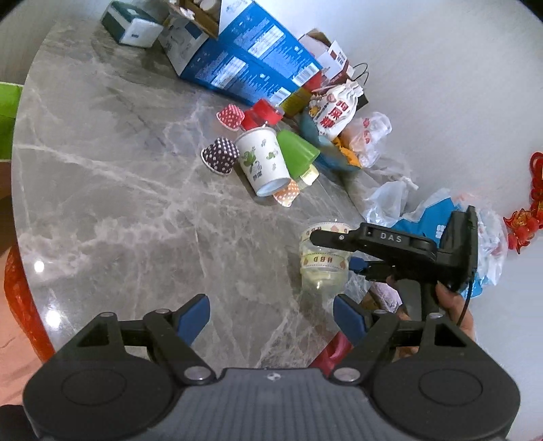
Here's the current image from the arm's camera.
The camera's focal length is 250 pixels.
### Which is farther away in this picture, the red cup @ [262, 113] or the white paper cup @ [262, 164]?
The red cup.

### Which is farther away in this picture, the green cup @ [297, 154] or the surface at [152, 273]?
The green cup @ [297, 154].

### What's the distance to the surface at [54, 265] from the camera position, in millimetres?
123 millimetres.

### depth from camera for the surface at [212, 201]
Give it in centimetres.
27.8 centimetres.

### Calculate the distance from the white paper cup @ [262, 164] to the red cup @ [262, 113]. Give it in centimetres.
17.1 centimetres.

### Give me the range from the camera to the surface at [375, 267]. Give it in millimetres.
292 millimetres.

